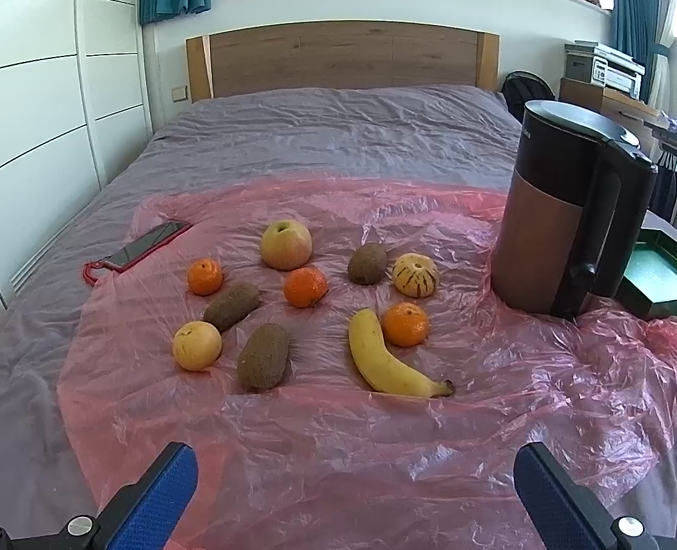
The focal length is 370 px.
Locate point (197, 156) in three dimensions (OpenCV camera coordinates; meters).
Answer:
(-0.410, -0.360, 1.005)

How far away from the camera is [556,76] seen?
1.679 meters

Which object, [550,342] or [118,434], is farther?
[550,342]

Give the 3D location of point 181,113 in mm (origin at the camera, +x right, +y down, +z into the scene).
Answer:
(-684, -736, 1444)

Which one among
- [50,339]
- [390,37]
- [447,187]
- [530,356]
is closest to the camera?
[530,356]

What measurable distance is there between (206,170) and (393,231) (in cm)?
57.5

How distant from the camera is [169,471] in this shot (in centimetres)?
8.4

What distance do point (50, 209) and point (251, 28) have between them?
1.245 meters

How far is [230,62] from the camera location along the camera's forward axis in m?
1.592

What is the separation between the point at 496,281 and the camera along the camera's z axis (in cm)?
43.6

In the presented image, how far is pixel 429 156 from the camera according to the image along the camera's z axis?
0.925 metres

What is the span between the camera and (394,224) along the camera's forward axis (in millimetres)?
527

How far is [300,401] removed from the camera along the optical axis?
0.282 metres

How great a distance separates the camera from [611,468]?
20.4 cm

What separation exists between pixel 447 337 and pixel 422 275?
85 mm

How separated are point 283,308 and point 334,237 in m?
0.154

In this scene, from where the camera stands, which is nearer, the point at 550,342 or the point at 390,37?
the point at 550,342

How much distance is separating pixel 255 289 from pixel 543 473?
374 millimetres

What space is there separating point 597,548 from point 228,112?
1.618 meters

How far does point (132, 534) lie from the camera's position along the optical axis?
2.36 inches

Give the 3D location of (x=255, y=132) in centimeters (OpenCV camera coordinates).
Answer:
(-28.9, -50.8, 122.3)

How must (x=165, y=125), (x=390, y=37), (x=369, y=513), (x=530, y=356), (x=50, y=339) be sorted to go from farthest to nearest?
(x=390, y=37) → (x=165, y=125) → (x=50, y=339) → (x=530, y=356) → (x=369, y=513)

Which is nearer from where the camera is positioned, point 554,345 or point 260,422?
point 260,422
